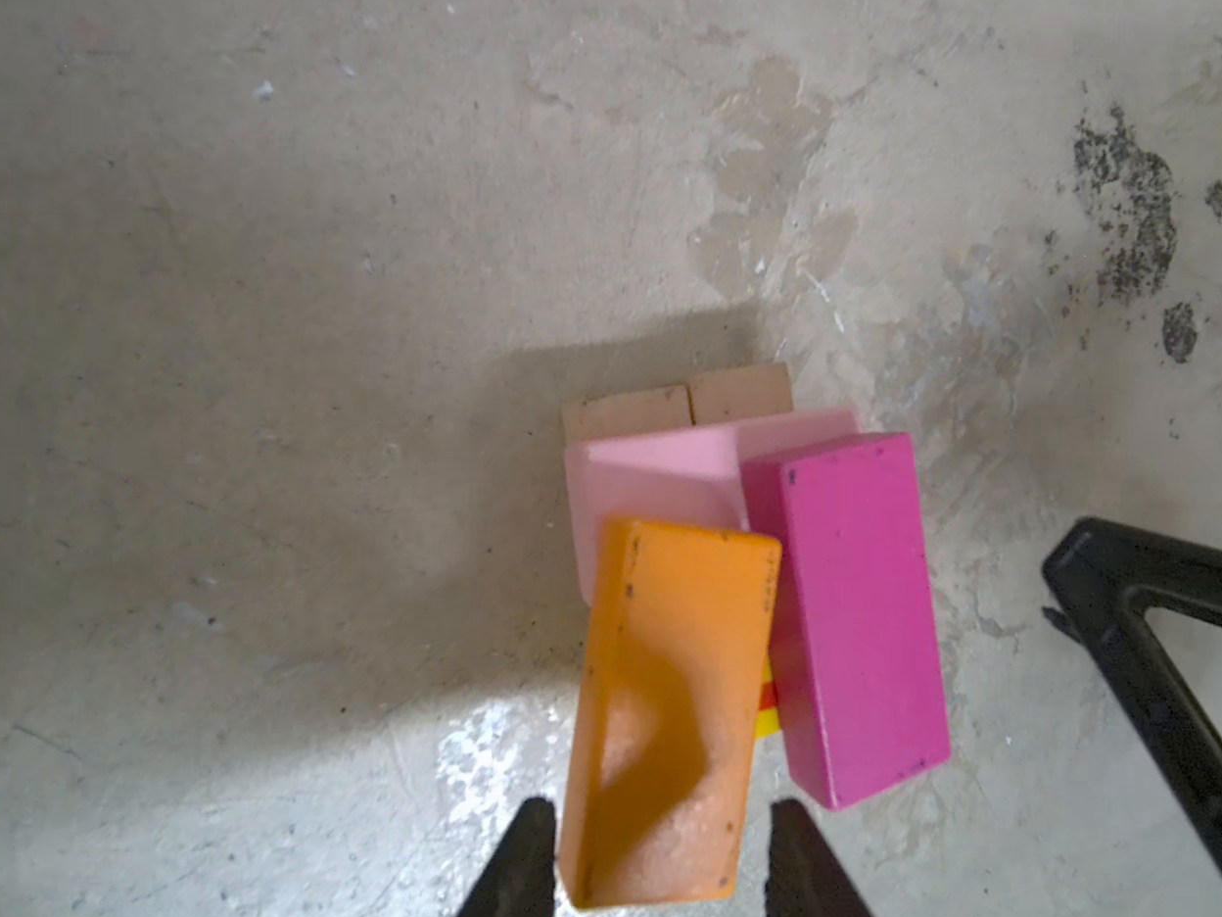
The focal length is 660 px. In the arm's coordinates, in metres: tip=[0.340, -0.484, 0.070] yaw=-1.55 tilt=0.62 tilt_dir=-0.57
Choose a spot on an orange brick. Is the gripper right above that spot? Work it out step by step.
Orange brick: pixel (668, 702)
Going straight down, the gripper lands at: (633, 819)
Offset right in the picture: about 0.006 m
Offset up in the picture: about 0.015 m
Picture right, in the arm's axes = (cos(yaw), sin(yaw)) = (cos(-1.55), sin(-1.55)) = (0.021, -1.000)
Picture up, in the arm's axes = (-sin(yaw), cos(yaw)) = (1.000, 0.021)
Move = offset right * picture right + offset up * picture up = 0.006 * (0.021, -1.000) + 0.015 * (1.000, 0.021) = (0.015, -0.006) m
New position = tip + move = (0.340, -0.484) + (0.015, -0.006) = (0.355, -0.490) m
Length of the move = sqrt(0.015^2 + (-0.006)^2) = 0.016 m
Lined up (within 0.02 m)? 0.016 < 0.02, so yes
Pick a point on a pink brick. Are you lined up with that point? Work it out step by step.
Pink brick: pixel (661, 488)
Going straight down, the gripper lands at: (633, 819)
Offset right in the picture: about 0.010 m
Offset up in the picture: about 0.048 m
Picture right, in the arm's axes = (cos(yaw), sin(yaw)) = (cos(-1.55), sin(-1.55)) = (0.021, -1.000)
Picture up, in the arm's axes = (-sin(yaw), cos(yaw)) = (1.000, 0.021)
Move = offset right * picture right + offset up * picture up = 0.010 * (0.021, -1.000) + 0.048 * (1.000, 0.021) = (0.048, -0.009) m
New position = tip + move = (0.340, -0.484) + (0.048, -0.009) = (0.388, -0.493) m
Length of the move = sqrt(0.048^2 + (-0.009)^2) = 0.049 m
Lined up (within 0.02 m)? 0.049 >= 0.02, so no
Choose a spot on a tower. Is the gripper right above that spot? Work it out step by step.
Tower: pixel (742, 539)
Going straight down, the gripper lands at: (633, 819)
Offset right in the picture: about 0.020 m
Offset up in the picture: about 0.040 m
Picture right, in the arm's axes = (cos(yaw), sin(yaw)) = (cos(-1.55), sin(-1.55)) = (0.021, -1.000)
Picture up, in the arm's axes = (-sin(yaw), cos(yaw)) = (1.000, 0.021)
Move = offset right * picture right + offset up * picture up = 0.020 * (0.021, -1.000) + 0.040 * (1.000, 0.021) = (0.040, -0.019) m
New position = tip + move = (0.340, -0.484) + (0.040, -0.019) = (0.380, -0.503) m
Length of the move = sqrt(0.040^2 + (-0.019)^2) = 0.044 m
Lined up (within 0.02 m)? 0.044 >= 0.02, so no
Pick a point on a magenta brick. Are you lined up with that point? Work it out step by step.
Magenta brick: pixel (855, 610)
Going straight down, the gripper lands at: (633, 819)
Offset right in the picture: about 0.042 m
Offset up in the picture: about 0.027 m
Picture right, in the arm's axes = (cos(yaw), sin(yaw)) = (cos(-1.55), sin(-1.55)) = (0.021, -1.000)
Picture up, in the arm's axes = (-sin(yaw), cos(yaw)) = (1.000, 0.021)
Move = offset right * picture right + offset up * picture up = 0.042 * (0.021, -1.000) + 0.027 * (1.000, 0.021) = (0.028, -0.041) m
New position = tip + move = (0.340, -0.484) + (0.028, -0.041) = (0.368, -0.525) m
Length of the move = sqrt(0.028^2 + (-0.041)^2) = 0.050 m
Lined up (within 0.02 m)? 0.050 >= 0.02, so no
